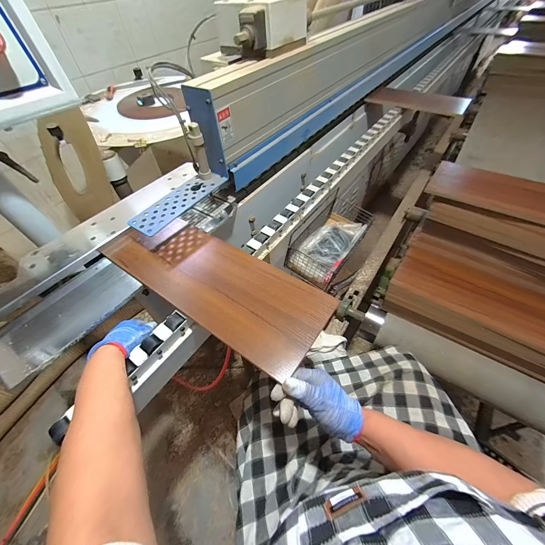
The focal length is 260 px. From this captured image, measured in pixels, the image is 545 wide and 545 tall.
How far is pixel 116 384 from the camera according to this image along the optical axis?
34.8 cm

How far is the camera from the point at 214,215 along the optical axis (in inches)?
24.54

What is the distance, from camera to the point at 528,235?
1.937 ft

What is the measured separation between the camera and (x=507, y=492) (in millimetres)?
293

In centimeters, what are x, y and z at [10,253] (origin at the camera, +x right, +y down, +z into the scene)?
(-161.6, -11.5, 158.3)

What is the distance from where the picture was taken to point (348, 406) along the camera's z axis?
352 mm

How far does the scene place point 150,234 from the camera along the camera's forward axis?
502mm

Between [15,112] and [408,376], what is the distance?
92.6 centimetres

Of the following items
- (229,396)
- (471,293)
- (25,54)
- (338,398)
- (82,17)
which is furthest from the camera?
(82,17)

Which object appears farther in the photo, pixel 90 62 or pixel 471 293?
pixel 90 62

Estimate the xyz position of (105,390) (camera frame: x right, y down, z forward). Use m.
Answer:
(-0.217, 0.154, 0.335)

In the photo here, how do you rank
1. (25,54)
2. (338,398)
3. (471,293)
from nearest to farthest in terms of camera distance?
(338,398), (25,54), (471,293)

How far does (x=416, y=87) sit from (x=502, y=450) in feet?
5.468

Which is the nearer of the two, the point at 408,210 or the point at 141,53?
the point at 408,210

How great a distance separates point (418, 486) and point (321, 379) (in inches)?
5.86

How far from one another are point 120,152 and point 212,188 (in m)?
0.639

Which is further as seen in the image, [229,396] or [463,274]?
[229,396]

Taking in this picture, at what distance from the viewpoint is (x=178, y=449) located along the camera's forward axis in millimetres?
1091

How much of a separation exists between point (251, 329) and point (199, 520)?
1020 millimetres

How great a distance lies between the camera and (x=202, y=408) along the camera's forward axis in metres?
1.202

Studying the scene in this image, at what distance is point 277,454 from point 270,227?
45.9 centimetres

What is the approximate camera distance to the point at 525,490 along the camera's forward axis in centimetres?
29.4

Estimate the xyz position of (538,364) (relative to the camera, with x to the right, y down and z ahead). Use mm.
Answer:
(559, 194, 540)
